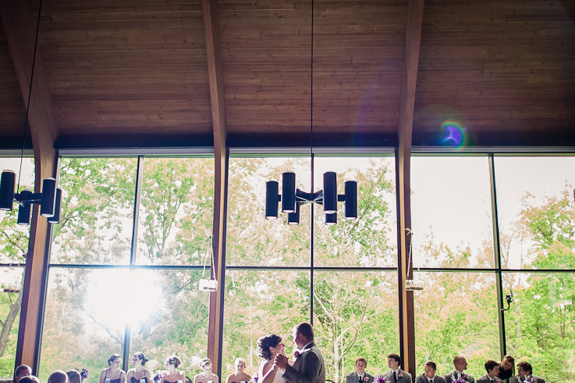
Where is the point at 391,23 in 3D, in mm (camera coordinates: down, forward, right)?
(-2387, 7393, 1474)

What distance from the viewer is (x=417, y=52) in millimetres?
7105

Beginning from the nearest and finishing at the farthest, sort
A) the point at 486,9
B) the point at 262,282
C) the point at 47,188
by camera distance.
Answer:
the point at 47,188 < the point at 486,9 < the point at 262,282

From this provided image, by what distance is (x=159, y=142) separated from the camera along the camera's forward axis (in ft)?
28.1

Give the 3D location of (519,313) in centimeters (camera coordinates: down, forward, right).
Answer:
(184, 782, 351)

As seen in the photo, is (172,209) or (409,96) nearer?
(409,96)

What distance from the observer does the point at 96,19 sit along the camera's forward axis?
7644 millimetres

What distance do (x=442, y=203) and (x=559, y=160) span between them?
1.97m

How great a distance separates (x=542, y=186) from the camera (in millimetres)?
8149

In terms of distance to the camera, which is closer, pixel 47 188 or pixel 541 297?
pixel 47 188

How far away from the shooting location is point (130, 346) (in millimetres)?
8174

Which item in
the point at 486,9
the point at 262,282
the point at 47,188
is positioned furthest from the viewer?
the point at 262,282

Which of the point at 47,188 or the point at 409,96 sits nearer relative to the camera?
the point at 47,188

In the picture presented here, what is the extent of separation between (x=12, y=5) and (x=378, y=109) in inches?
215

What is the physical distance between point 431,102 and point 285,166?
8.60 ft

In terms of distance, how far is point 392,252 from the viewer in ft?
28.4

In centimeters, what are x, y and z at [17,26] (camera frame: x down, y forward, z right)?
(-233, 760, -383)

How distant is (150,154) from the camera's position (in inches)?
342

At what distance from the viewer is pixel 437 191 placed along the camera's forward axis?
8.34m

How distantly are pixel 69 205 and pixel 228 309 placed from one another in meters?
3.16

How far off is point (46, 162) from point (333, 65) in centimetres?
475

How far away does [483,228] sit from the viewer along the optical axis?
26.7ft

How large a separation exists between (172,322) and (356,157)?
403cm
